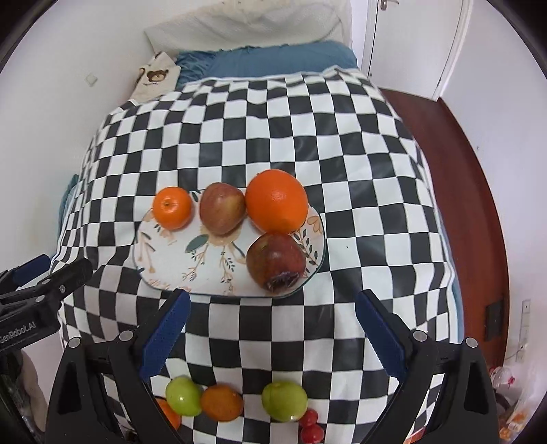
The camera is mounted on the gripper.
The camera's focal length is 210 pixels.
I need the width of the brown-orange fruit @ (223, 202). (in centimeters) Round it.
6
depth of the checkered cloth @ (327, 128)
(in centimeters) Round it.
31
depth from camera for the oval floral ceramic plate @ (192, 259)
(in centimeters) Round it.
28
